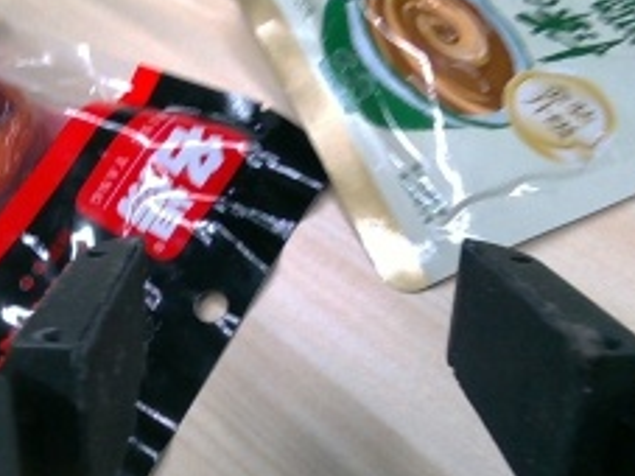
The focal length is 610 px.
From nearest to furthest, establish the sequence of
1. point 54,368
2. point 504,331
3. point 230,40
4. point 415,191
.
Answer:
point 54,368
point 504,331
point 415,191
point 230,40

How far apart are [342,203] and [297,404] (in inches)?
2.20

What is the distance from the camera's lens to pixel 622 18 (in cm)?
19.6

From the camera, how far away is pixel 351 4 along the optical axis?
184mm

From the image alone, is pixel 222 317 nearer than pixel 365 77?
Yes

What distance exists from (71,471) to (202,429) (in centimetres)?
7.2

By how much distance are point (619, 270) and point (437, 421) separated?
0.059 meters

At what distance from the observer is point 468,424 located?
0.446 feet

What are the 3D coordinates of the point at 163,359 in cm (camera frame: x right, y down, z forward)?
(-3.7, 2.9, 14.3)

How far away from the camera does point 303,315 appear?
0.150 m

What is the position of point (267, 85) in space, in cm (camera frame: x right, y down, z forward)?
(-1.6, -4.8, 19.3)

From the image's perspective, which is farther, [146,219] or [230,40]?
[230,40]

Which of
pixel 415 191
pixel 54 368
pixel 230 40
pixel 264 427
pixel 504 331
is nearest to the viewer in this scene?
pixel 54 368

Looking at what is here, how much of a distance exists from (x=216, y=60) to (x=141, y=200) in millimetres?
69

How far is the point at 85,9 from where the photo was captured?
0.218 metres

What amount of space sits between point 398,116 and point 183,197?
2.48 inches

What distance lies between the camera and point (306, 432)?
0.135m

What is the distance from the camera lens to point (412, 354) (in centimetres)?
14.4

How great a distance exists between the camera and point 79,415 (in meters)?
0.065

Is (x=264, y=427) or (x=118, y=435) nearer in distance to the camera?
(x=118, y=435)

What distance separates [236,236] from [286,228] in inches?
0.55

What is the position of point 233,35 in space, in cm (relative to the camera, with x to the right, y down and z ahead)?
(-2.9, -6.9, 20.6)

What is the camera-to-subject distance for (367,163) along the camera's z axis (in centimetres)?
16.8
